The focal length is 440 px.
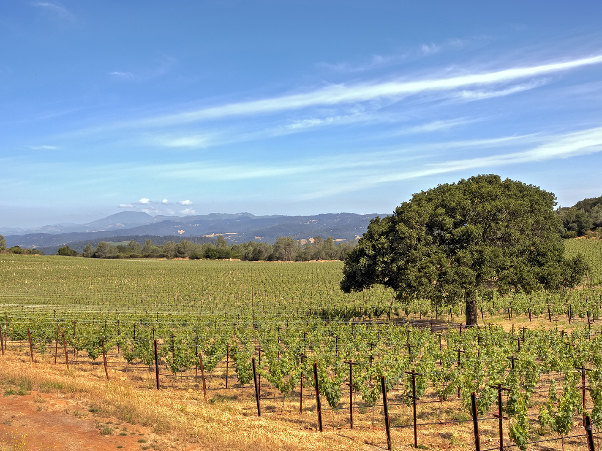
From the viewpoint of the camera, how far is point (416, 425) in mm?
11975

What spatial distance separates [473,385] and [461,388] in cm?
141

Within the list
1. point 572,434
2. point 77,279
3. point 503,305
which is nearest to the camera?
point 572,434

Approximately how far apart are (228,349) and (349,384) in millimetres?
5765

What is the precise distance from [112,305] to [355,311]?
71.9 ft

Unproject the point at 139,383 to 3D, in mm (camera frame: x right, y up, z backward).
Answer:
(-6600, -6462, -17990)

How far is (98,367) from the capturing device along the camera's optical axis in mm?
20719

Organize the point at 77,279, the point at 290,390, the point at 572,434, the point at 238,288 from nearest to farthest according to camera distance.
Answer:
the point at 572,434 < the point at 290,390 < the point at 238,288 < the point at 77,279

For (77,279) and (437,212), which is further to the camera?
(77,279)

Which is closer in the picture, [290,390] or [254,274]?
[290,390]

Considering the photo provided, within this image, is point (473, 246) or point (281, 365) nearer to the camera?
point (281, 365)

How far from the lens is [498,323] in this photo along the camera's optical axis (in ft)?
97.4

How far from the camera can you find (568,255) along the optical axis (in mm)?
66770

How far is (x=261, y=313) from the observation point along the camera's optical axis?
3441 cm

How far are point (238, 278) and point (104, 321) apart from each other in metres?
45.3

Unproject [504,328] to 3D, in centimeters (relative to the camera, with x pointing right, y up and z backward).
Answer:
(1300, -660, -2855)

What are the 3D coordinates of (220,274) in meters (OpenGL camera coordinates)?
(-13.75, -8.37, -74.66)

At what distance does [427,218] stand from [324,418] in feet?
49.3

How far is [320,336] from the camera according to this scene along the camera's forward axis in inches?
844

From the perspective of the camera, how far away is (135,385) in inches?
695

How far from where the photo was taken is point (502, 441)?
995 cm

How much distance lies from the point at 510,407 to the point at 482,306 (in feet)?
78.3

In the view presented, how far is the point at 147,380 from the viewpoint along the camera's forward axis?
60.4ft
